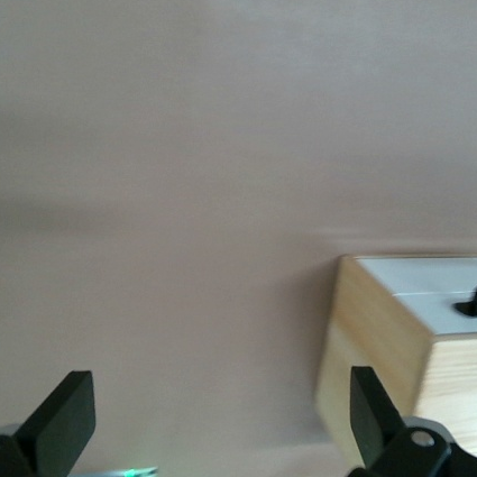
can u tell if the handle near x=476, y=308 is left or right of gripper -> From the hand's current position, the handle is to the right.
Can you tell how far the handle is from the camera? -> Looking through the camera, the handle is about 46.0 cm away.
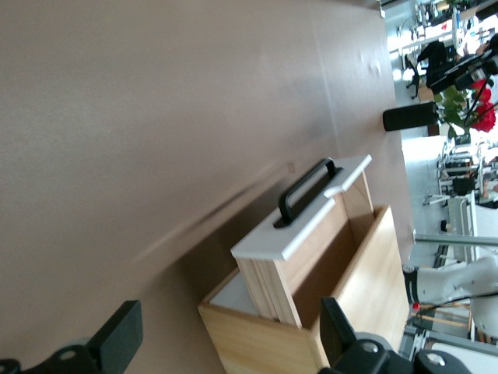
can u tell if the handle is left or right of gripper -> From the hand's current position, the handle is to the right.
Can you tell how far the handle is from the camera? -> Looking through the camera, the handle is about 39.9 cm away.
